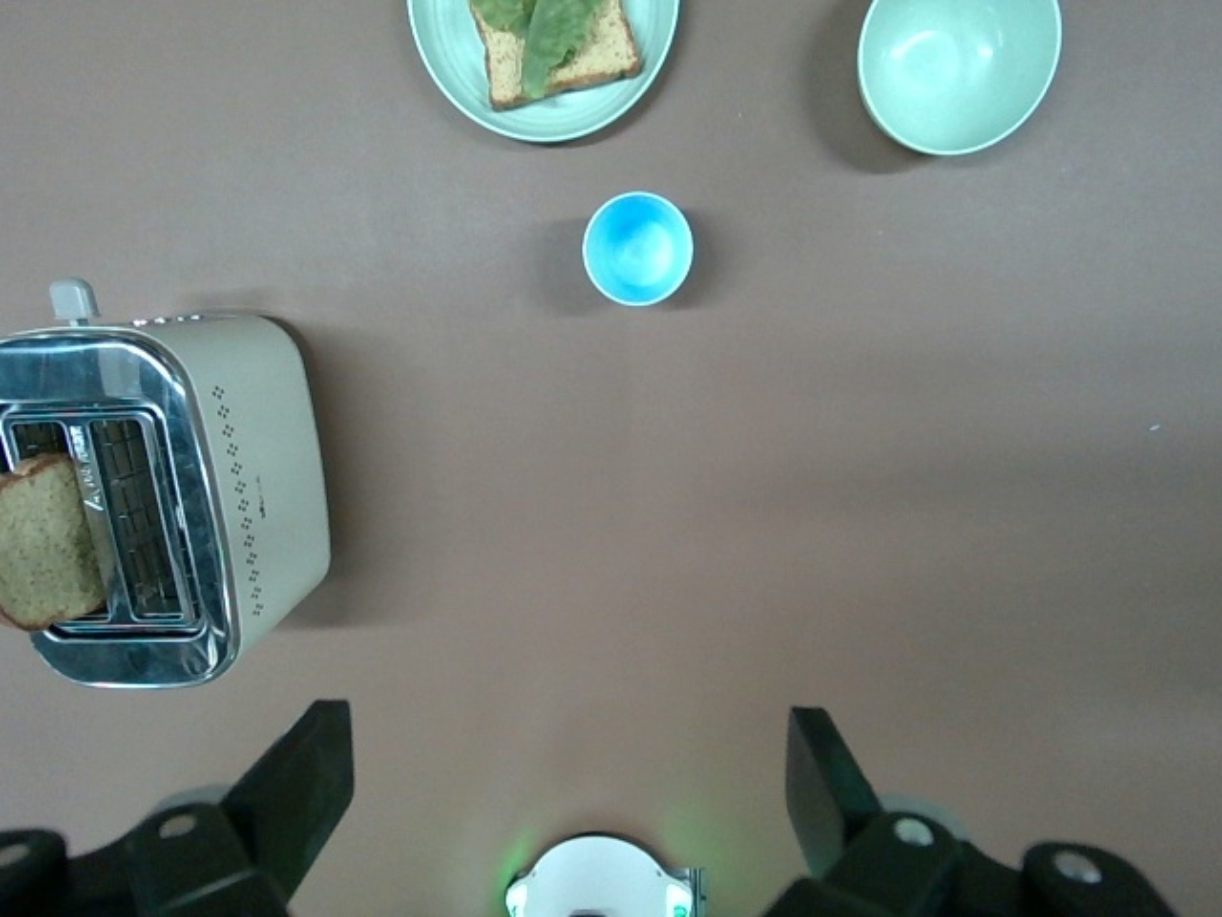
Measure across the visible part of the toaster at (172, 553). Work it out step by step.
True span ≈ 25.0 cm
Opposite edges: (143, 320), (189, 684)
Apparent span = sqrt((189 - 143)^2 + (684 - 320)^2) = 367 px
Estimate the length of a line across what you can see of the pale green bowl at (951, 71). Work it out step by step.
True span ≈ 12.6 cm
Opposite edges: (860, 77), (1051, 77)
Apparent span = 1051 - 860 = 191 px
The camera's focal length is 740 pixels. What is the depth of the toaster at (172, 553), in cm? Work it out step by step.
Distance from the camera = focal length * true span / apparent span = 740 * 25.0 / 367 = 50.4 cm
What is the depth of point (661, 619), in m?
0.677
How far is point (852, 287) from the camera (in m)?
0.596
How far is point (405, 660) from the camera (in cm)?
70.1
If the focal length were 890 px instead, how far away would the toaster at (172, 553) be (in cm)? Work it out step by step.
Distance from the camera = focal length * true span / apparent span = 890 * 25.0 / 367 = 60.6 cm
